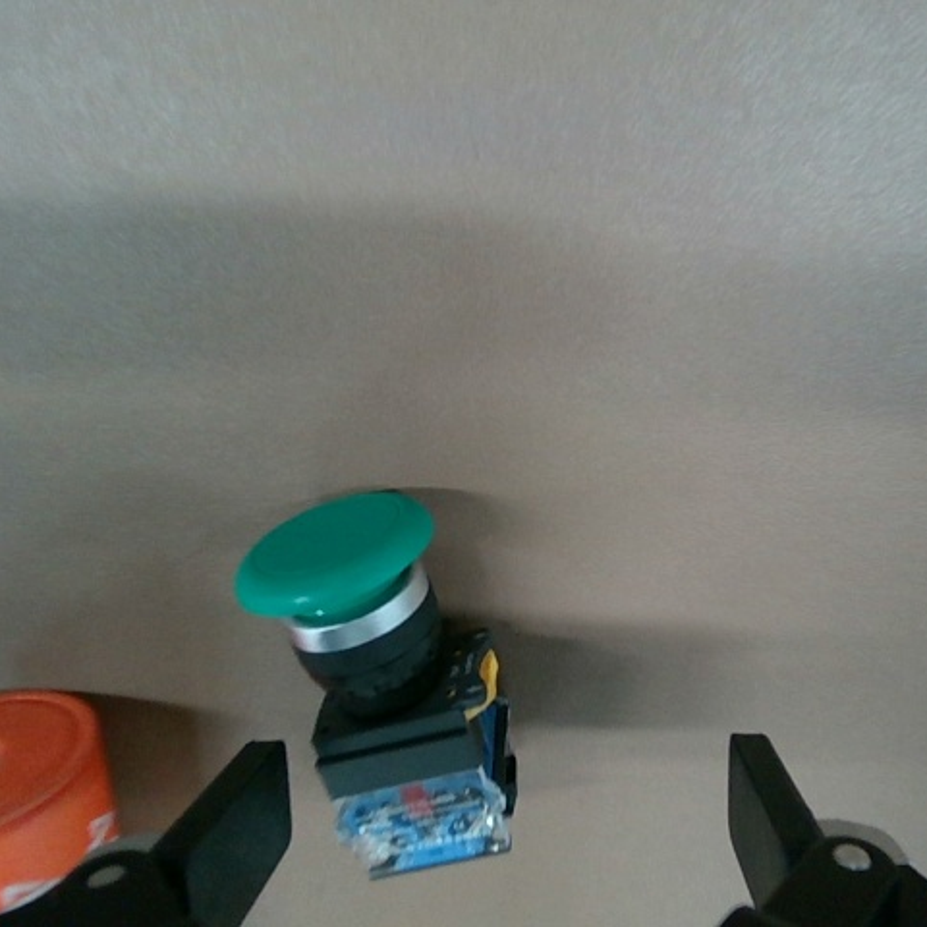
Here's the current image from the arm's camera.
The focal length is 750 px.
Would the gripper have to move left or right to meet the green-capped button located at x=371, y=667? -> Left
